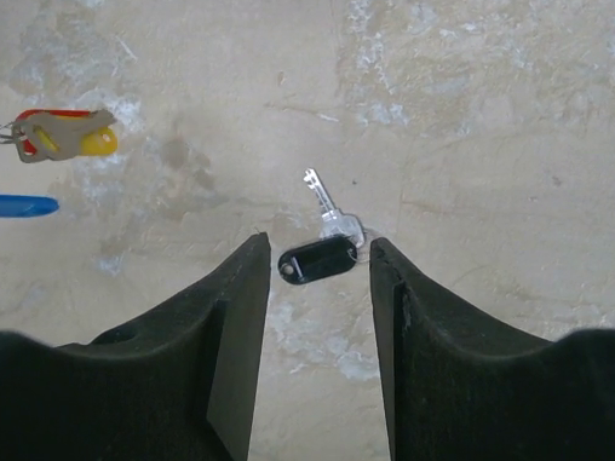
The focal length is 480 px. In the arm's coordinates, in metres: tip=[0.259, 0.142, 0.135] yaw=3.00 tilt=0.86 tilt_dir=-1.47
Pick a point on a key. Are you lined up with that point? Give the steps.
Key: pixel (338, 223)
Going straight down, the gripper lands at: (385, 212)
Error right in the image ≈ -0.027 m
Error up in the image ≈ -0.007 m
Image right, in the arm's axes = (cos(yaw), sin(yaw)) = (cos(3.00), sin(3.00)) = (-0.990, 0.141)
Image up, in the arm's axes = (-sin(yaw), cos(yaw)) = (-0.141, -0.990)
Move = error right × image right + error up × image up = -0.027 × (-0.990, 0.141) + (-0.007) × (-0.141, -0.990) = (0.028, 0.003) m
Target = tip + move = (0.259, 0.142) + (0.028, 0.003) = (0.287, 0.145) m
Distance to move = √(0.028² + 0.003²) = 0.028 m
Lined up (within 0.02 m)? 0.028 ≥ 0.02, so no
